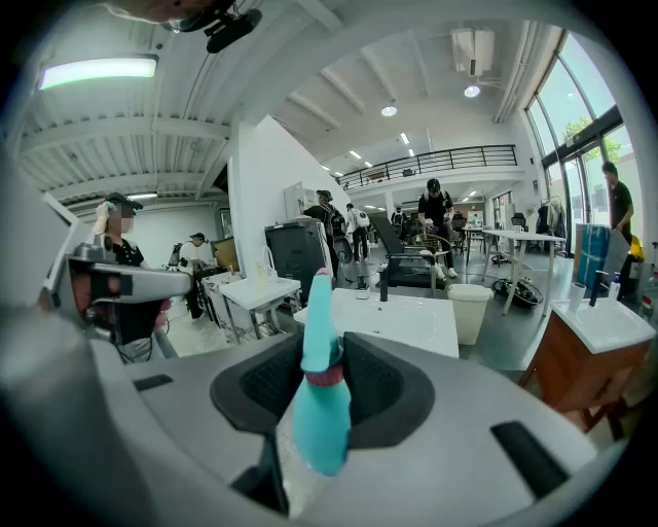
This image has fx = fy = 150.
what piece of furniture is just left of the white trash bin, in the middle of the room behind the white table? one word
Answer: chair
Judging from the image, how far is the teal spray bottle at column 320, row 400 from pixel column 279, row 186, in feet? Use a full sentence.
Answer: Pixel column 279, row 186 lies at a distance from the teal spray bottle at column 320, row 400 of about 10.7 ft.
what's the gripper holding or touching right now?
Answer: a teal bottle with a pinkish-red band
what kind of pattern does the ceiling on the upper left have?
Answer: it has ridged parallel lines running between white beams.
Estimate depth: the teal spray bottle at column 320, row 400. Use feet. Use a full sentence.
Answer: The range from the camera to the teal spray bottle at column 320, row 400 is 0.3 ft.
